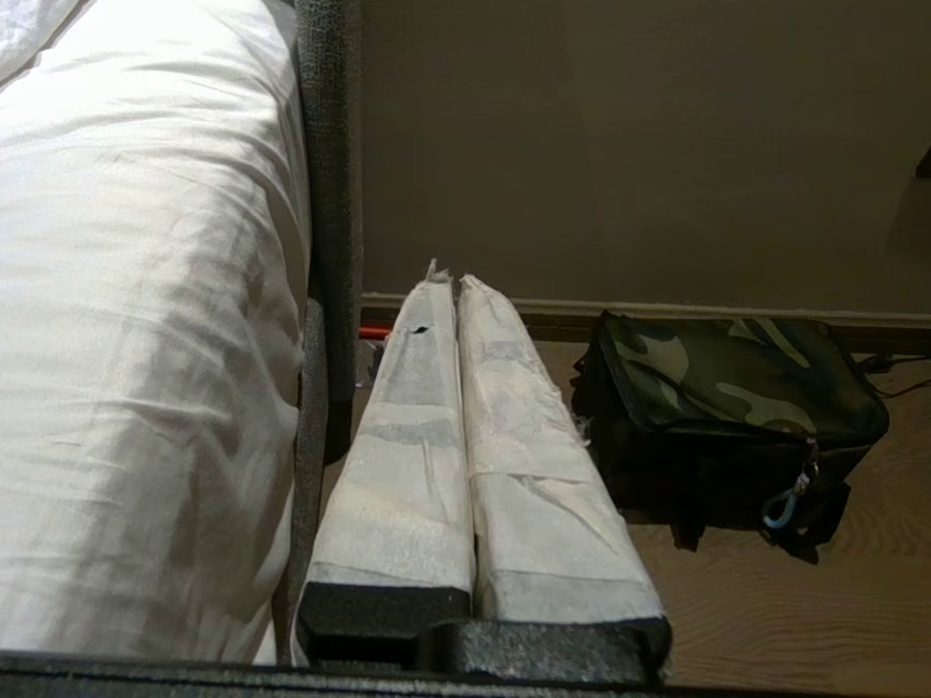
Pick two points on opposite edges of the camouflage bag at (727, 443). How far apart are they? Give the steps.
Real size ≈ 26.3 cm
Endpoints: (720, 525), (738, 319)
Size in the image = √((738 - 720)² + (525 - 319)²) = 207 px
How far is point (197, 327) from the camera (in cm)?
30.7
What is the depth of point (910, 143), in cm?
85.1
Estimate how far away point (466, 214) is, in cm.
95.2
